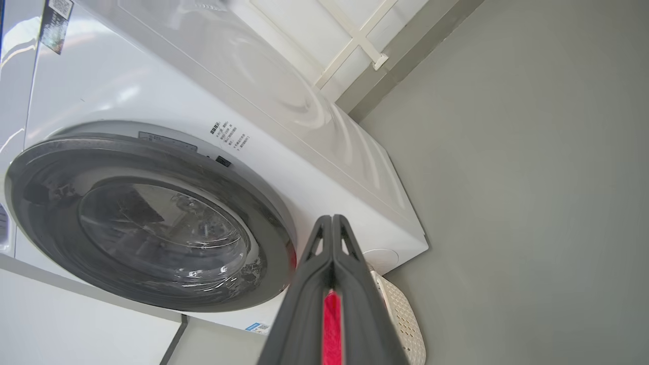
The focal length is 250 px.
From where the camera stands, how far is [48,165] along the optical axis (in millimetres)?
303

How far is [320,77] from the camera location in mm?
1209

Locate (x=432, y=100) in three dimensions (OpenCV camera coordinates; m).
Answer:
(0.367, -0.350, 0.841)

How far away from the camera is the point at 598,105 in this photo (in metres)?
0.424

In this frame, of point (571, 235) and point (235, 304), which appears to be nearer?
point (571, 235)

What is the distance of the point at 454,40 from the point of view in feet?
2.969

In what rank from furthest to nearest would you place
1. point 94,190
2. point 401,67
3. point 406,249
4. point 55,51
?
point 401,67
point 406,249
point 94,190
point 55,51

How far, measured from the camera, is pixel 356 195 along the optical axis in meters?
0.447

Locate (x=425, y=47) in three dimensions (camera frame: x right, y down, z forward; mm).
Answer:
(413, -638, 1005)

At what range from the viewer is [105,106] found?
312 mm

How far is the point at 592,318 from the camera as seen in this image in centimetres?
31.4

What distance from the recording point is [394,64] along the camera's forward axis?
1.049 meters

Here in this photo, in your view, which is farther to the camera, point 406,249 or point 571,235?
point 406,249

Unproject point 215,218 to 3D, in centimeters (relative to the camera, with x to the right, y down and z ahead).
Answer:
(-20.0, 2.8, 45.7)

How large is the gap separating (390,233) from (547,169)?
314 mm

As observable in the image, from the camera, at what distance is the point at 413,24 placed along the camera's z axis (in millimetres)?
1066

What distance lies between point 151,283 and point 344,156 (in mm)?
503

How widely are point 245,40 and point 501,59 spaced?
68.0 centimetres

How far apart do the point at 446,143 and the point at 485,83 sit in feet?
0.647

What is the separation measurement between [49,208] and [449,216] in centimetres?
74.4

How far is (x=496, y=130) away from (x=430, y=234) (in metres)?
0.294

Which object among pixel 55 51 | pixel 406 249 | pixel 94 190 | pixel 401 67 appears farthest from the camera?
pixel 401 67
